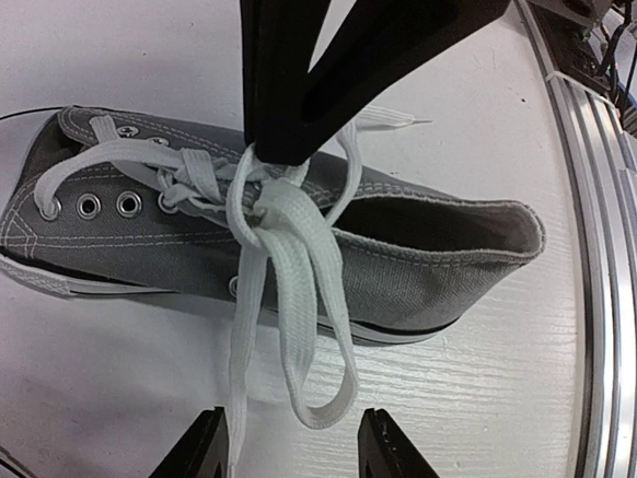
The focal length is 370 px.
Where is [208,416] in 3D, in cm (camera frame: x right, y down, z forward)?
(-2.7, 4.5, 8.4)

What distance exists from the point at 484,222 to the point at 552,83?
25.8 centimetres

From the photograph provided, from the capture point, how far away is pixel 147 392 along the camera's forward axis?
13.6cm

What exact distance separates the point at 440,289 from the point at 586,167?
0.682ft

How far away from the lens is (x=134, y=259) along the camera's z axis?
0.117 meters

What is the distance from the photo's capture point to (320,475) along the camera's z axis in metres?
0.138

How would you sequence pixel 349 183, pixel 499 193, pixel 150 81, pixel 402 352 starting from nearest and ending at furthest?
pixel 349 183, pixel 402 352, pixel 150 81, pixel 499 193

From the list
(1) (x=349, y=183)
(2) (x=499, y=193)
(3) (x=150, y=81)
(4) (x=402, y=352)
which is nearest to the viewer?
(1) (x=349, y=183)

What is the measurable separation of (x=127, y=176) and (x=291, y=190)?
0.222 feet

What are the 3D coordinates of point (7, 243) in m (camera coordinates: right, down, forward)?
(-0.121, 0.002, 0.109)

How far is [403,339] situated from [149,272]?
11.0 centimetres

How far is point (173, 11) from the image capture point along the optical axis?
8.56 inches

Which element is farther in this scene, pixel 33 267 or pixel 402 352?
pixel 402 352

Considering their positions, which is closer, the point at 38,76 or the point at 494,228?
the point at 494,228

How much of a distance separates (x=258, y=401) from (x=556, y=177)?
0.807 feet

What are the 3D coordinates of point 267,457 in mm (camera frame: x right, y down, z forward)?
(-20, 92, 137)

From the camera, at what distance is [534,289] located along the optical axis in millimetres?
195

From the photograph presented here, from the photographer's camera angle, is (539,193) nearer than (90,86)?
No

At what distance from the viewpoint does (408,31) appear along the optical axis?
81 millimetres

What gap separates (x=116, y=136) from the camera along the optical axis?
0.120m

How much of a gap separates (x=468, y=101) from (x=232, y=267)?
0.210 metres

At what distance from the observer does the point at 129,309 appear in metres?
0.146

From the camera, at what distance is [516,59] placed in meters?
0.281
